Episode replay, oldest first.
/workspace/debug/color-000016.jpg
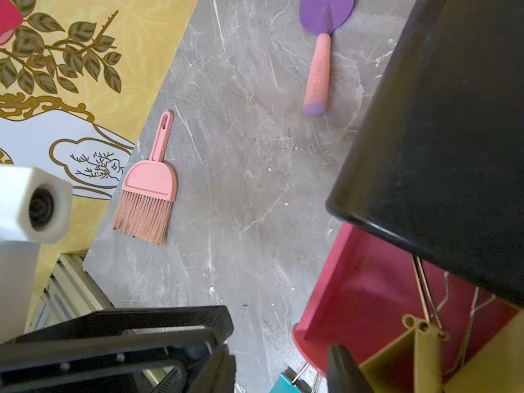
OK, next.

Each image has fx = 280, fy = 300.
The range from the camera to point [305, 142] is 0.330 m.
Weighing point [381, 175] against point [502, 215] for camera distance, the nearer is point [502, 215].
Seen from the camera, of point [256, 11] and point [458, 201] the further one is point [256, 11].
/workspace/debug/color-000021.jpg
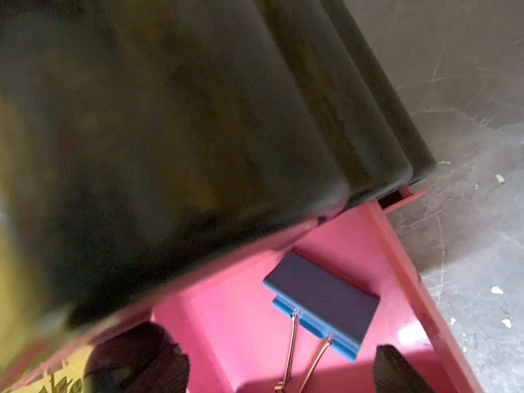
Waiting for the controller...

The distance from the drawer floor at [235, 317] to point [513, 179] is 0.179 m.
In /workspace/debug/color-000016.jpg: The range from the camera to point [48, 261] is 0.529 m.
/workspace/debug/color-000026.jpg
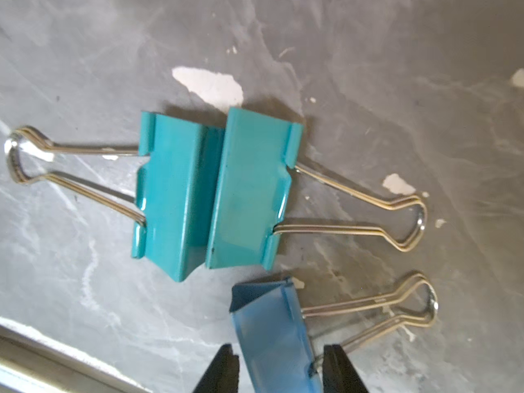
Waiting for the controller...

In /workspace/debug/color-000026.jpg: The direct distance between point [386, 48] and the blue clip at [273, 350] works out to 0.111 m.
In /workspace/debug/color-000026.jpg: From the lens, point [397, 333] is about 0.116 m away.
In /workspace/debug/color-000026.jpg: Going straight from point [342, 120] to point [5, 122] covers 0.128 m.
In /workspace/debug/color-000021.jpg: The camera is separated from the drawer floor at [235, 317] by 0.183 m.
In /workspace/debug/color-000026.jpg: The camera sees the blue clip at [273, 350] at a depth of 0.106 m.
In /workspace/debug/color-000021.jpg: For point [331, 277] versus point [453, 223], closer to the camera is point [331, 277].
